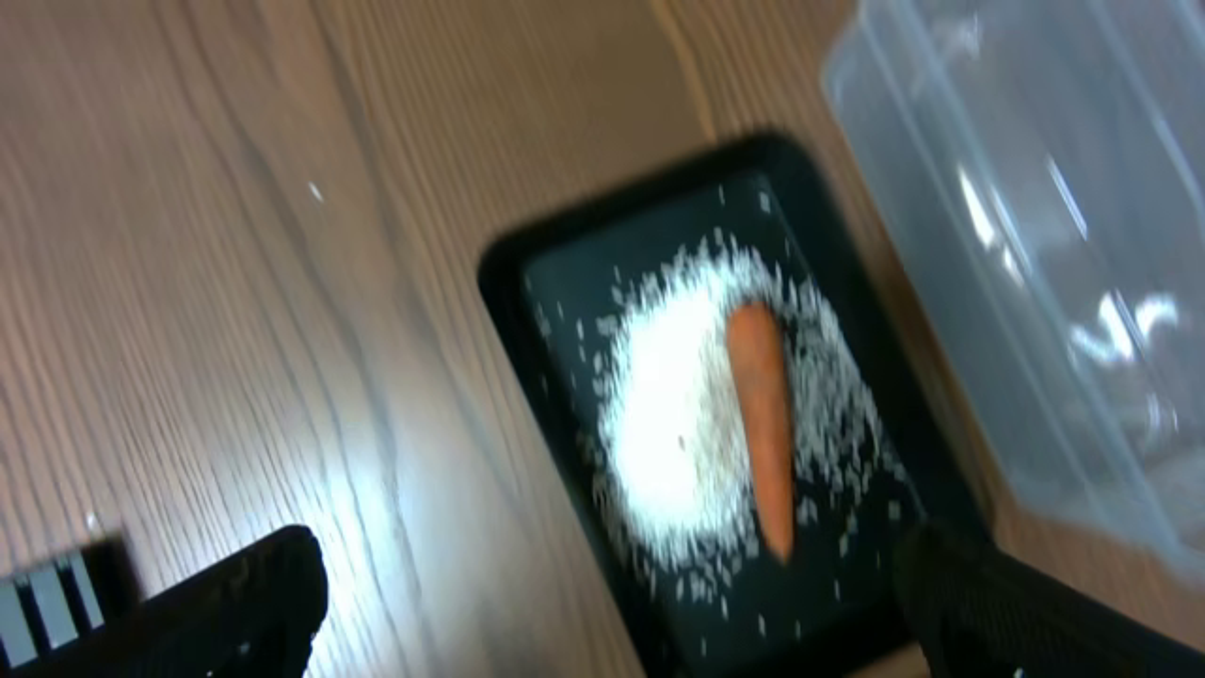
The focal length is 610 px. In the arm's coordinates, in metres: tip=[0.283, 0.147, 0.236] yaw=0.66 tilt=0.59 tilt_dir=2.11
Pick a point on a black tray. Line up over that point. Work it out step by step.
Black tray: pixel (554, 264)
Going straight down, the gripper lands at: (568, 457)
Error right in the image ≈ -0.010 m
Error up in the image ≈ 0.108 m
Image right, in the arm's axes = (cos(yaw), sin(yaw)) = (cos(0.66), sin(0.66)) = (0.790, 0.613)
Image up, in the arm's axes = (-sin(yaw), cos(yaw)) = (-0.613, 0.790)
Move = error right × image right + error up × image up = -0.010 × (0.790, 0.613) + 0.108 × (-0.613, 0.790) = (-0.074, 0.079) m
New position = tip + move = (0.283, 0.147) + (-0.074, 0.079) = (0.209, 0.226) m
Distance to move = √((-0.074)² + 0.079²) = 0.108 m
Lined up before moving (within 0.02 m)? 0.108 ≥ 0.02, so no
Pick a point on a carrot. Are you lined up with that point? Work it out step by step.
Carrot: pixel (755, 338)
Going straight down, the gripper lands at: (568, 457)
Error right in the image ≈ 0.097 m
Error up in the image ≈ 0.065 m
Image right, in the arm's axes = (cos(yaw), sin(yaw)) = (cos(0.66), sin(0.66)) = (0.790, 0.613)
Image up, in the arm's axes = (-sin(yaw), cos(yaw)) = (-0.613, 0.790)
Move = error right × image right + error up × image up = 0.097 × (0.790, 0.613) + 0.065 × (-0.613, 0.790) = (0.037, 0.111) m
New position = tip + move = (0.283, 0.147) + (0.037, 0.111) = (0.320, 0.258) m
Distance to move = √(0.037² + 0.111²) = 0.117 m
Lined up (within 0.02 m)? 0.117 ≥ 0.02, so no
